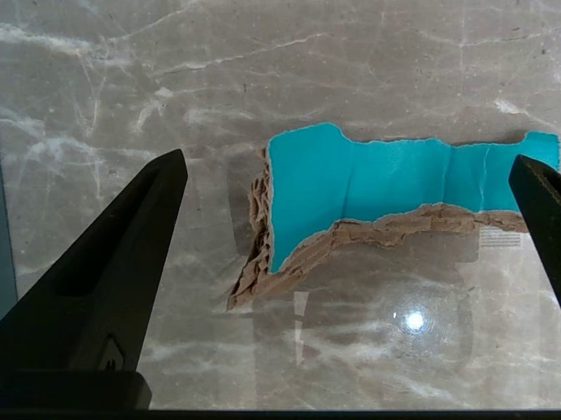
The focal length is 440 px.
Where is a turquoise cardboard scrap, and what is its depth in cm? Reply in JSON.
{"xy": [378, 176], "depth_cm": 14.1}
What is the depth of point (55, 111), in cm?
14.7
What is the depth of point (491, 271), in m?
0.14
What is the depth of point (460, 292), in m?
0.14
